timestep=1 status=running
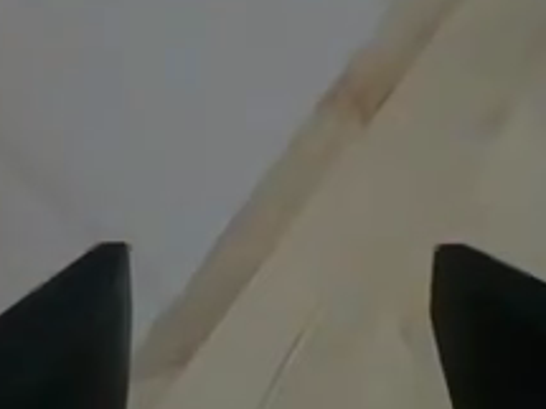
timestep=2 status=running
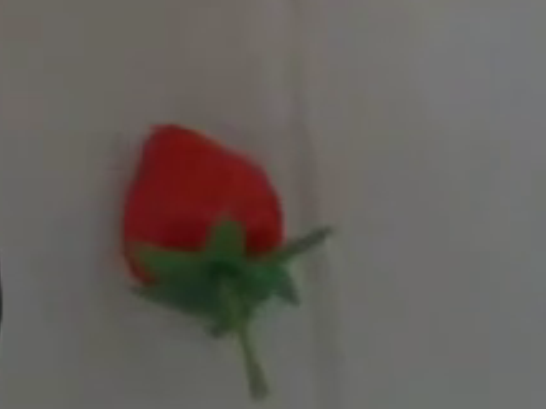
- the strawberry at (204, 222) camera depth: 15.1cm
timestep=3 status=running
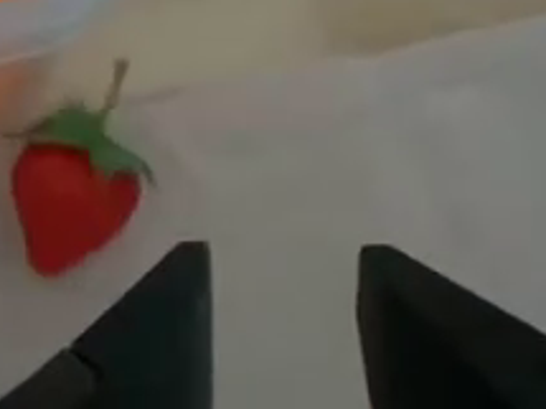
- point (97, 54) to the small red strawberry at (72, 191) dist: 5.1cm
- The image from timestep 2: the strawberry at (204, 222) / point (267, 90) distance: 4.1cm
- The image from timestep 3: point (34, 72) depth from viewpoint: 21.5cm
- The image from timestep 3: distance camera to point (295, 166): 24.1cm
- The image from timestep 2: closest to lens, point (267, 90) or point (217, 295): Point (217, 295)
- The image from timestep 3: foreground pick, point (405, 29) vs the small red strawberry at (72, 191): The small red strawberry at (72, 191)
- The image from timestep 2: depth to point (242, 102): 17.7cm
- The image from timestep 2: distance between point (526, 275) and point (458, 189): 2.5cm
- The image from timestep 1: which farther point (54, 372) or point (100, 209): Point (100, 209)
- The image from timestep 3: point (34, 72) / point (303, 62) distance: 8.2cm
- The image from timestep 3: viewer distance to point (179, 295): 8.8cm
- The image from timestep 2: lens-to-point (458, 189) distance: 18.8cm
